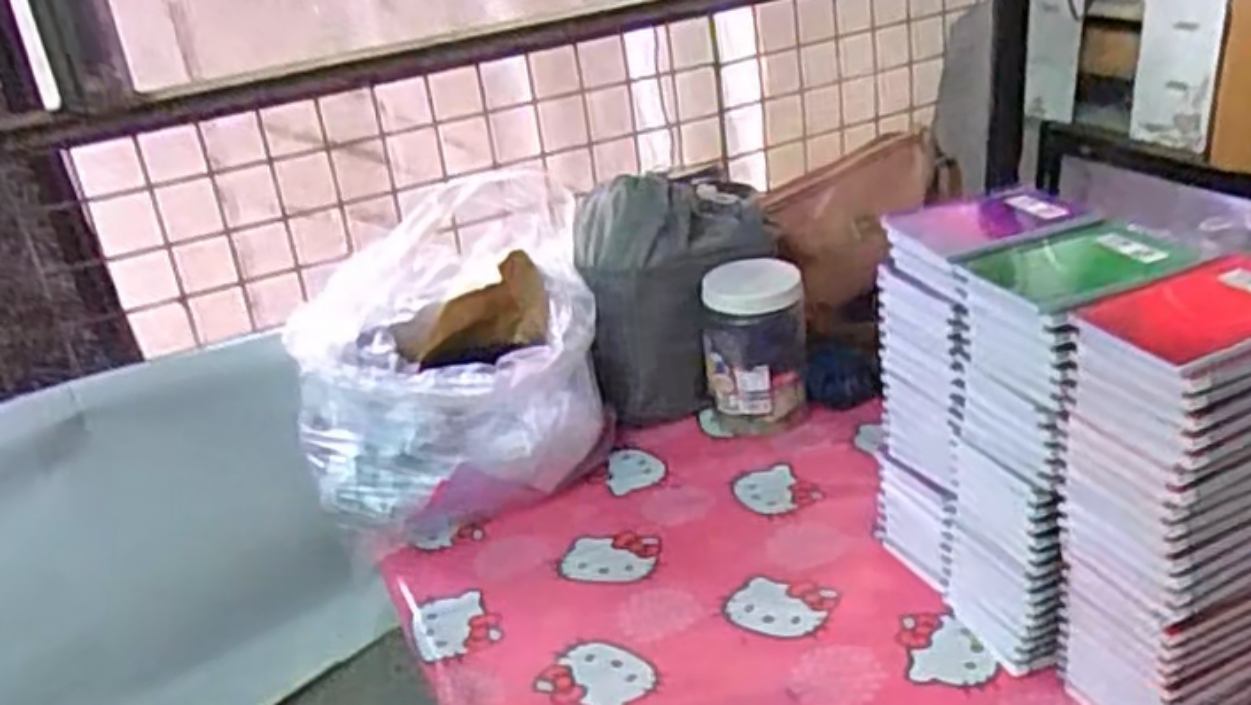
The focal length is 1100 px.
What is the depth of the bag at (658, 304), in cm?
113.9
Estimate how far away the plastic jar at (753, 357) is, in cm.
111.7
